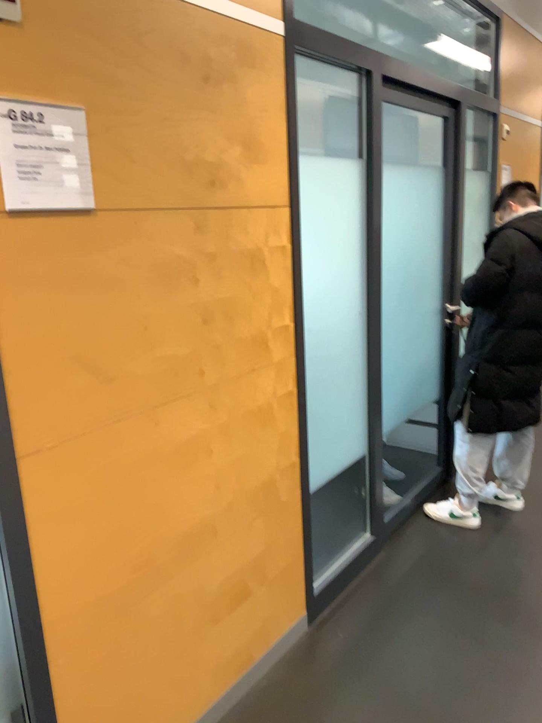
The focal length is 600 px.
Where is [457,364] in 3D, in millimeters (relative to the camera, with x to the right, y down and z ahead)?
(946, 54, 3029)

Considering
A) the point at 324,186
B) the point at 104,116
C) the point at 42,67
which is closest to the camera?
the point at 42,67

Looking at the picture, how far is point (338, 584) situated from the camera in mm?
2514

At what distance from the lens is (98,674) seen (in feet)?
4.95

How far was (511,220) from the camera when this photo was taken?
276 cm

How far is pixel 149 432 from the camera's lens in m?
1.57

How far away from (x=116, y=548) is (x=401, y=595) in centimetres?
140

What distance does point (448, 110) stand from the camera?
2.94m

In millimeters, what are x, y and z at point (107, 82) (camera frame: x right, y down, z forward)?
(-366, -612, 1352)

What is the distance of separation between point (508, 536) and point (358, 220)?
167cm

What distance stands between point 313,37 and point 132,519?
1.66 meters

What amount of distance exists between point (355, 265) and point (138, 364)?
126cm

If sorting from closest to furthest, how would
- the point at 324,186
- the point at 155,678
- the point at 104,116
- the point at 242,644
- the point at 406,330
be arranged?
the point at 104,116 < the point at 155,678 < the point at 242,644 < the point at 324,186 < the point at 406,330

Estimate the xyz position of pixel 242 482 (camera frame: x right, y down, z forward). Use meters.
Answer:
(-0.09, 0.42, 1.94)

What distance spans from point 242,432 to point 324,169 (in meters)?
0.99

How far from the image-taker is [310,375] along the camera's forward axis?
7.27ft

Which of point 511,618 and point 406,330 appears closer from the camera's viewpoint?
point 511,618

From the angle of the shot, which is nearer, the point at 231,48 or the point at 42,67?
the point at 42,67

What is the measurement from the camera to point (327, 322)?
90.9 inches

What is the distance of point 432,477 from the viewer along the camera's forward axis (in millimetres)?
3361

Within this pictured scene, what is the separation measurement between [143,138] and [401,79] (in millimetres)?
1574

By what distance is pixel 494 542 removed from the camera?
2818 mm
